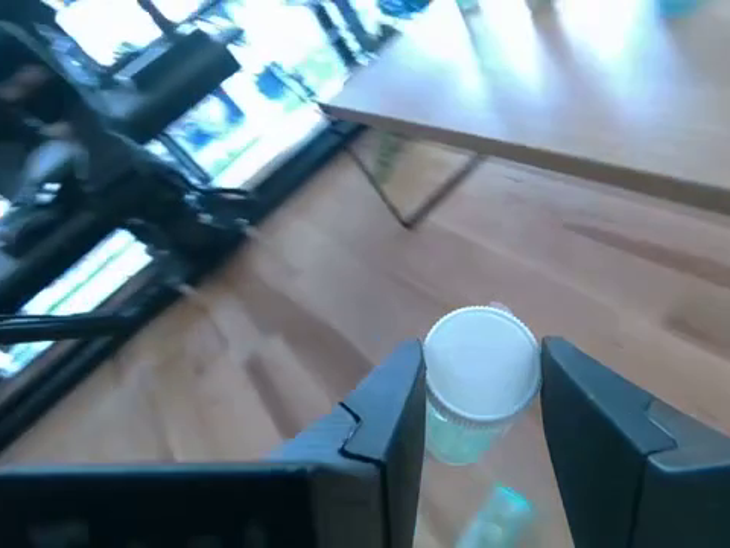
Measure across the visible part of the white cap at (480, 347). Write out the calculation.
Actual span ~ 2.5 cm
Endpoints: (477, 306), (486, 420)
Apparent span = sqrt((486 - 477)**2 + (420 - 306)**2) = 114 px
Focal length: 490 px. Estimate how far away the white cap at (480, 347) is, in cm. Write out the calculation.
Depth = focal length * actual span / apparent span = 490 * 2.5 / 114 = 10.7 cm
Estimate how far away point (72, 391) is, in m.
0.59
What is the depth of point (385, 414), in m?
0.07
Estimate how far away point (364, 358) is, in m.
0.40
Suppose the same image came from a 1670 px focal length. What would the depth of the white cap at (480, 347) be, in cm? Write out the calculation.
Depth = focal length * actual span / apparent span = 1670 * 2.5 / 114 = 36.6 cm
